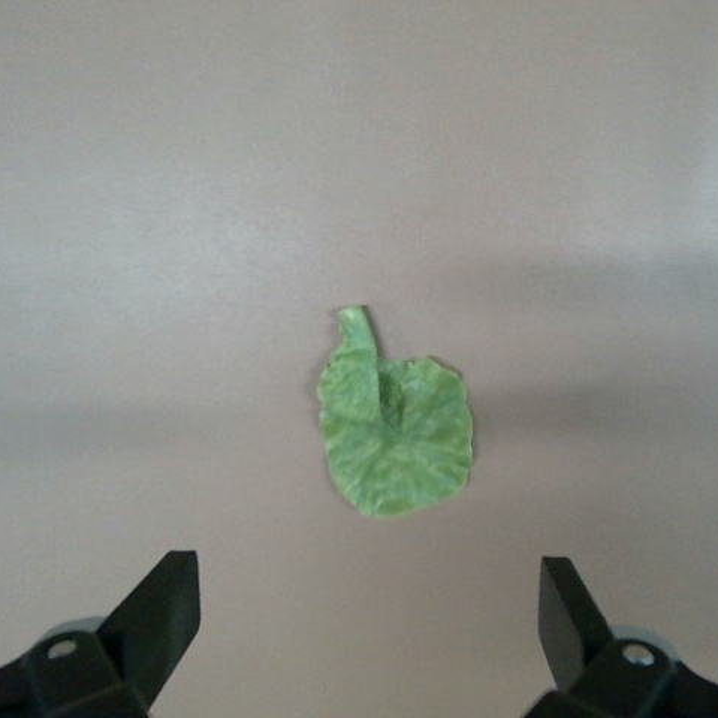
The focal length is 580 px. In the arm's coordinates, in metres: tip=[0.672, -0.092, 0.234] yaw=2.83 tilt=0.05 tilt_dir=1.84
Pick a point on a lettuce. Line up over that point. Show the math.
Lettuce: pixel (394, 436)
Going straight down, the gripper lands at: (382, 413)
Offset right in the image ≈ 0.008 m
Offset up in the image ≈ -0.018 m
Image right, in the arm's axes = (cos(yaw), sin(yaw)) = (cos(2.83), sin(2.83)) = (-0.952, 0.307)
Image up, in the arm's axes = (-sin(yaw), cos(yaw)) = (-0.307, -0.952)
Move = offset right · image right + offset up · image up = 0.008 · (-0.952, 0.307) + (-0.018) · (-0.307, -0.952) = (-0.002, 0.020) m
Target = tip + move = (0.672, -0.092) + (-0.002, 0.020) = (0.670, -0.072) m
Length of the move = √((-0.002)² + 0.020²) = 0.02010 m
Lined up to begin with (within 0.02 m)? 0.02010 ≥ 0.02, so no
